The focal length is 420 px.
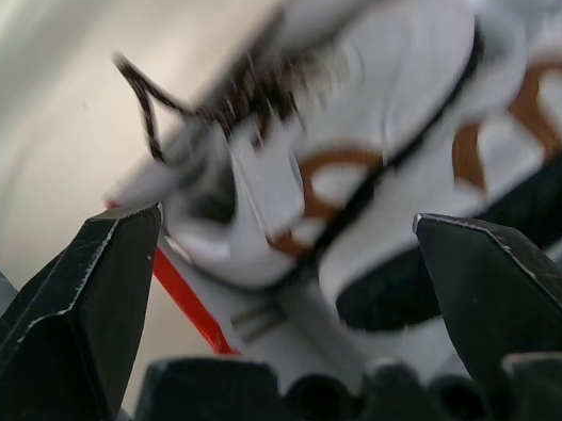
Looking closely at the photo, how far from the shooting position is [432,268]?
0.10 m

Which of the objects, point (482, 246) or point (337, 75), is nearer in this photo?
point (482, 246)

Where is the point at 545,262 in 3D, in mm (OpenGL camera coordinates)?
(43, -9, -72)

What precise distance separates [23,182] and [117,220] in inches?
10.05

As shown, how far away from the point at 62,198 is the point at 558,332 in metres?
0.28

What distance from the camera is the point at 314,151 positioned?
169 millimetres

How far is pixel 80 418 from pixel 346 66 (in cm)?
15.7

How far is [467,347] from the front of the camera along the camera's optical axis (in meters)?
0.08

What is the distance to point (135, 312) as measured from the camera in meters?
0.08

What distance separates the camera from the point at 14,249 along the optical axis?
0.28 metres

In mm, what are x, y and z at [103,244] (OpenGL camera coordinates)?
(-29, -6, -68)

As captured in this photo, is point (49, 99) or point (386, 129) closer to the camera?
point (386, 129)

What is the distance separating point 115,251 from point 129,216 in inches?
0.41

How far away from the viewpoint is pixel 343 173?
0.540ft

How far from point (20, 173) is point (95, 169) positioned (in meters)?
0.07

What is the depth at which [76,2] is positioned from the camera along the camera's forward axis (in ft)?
0.95

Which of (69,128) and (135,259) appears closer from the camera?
(135,259)

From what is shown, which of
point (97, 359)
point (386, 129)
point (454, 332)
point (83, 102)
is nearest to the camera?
point (97, 359)

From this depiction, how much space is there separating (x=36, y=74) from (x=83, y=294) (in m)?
0.30

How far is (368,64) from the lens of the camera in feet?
0.57

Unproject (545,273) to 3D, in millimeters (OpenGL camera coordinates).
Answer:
(42, -10, -69)

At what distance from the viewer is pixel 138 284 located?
8.2 centimetres

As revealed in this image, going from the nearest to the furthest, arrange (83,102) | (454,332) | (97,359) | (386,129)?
(97,359) → (454,332) → (386,129) → (83,102)
